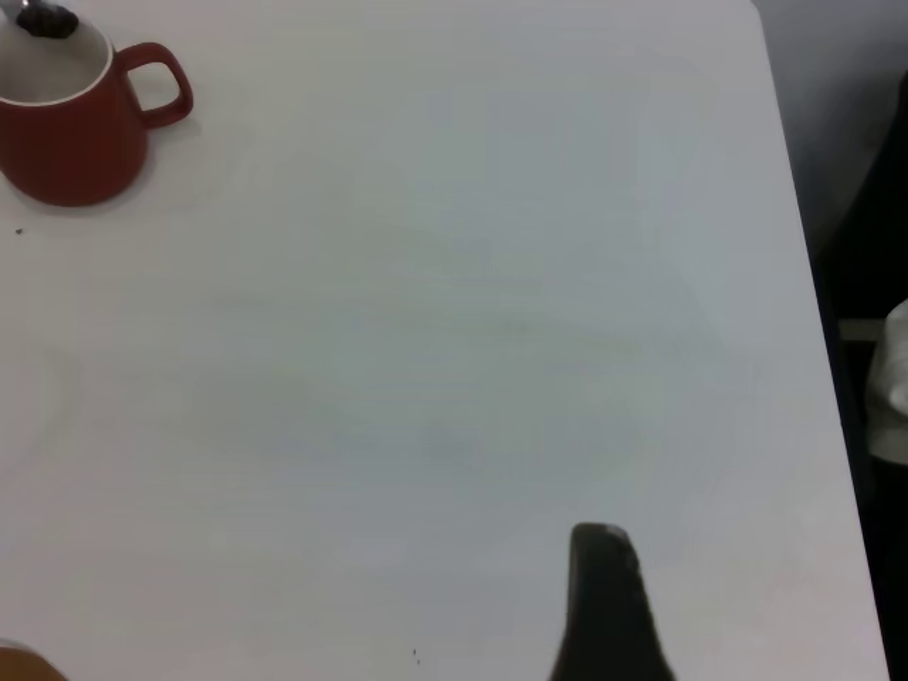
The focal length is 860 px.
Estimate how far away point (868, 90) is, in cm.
84.1
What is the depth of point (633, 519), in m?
0.482
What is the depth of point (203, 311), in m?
0.526
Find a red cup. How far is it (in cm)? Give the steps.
Location: (74, 121)
Edges: (96, 30), (96, 202)
Size in the image = 202 - 30 = 172 px
True size ~ 10.2 cm
Depth = focal length * true size / size in the image = 860 * 10.2 / 172 = 51.0 cm
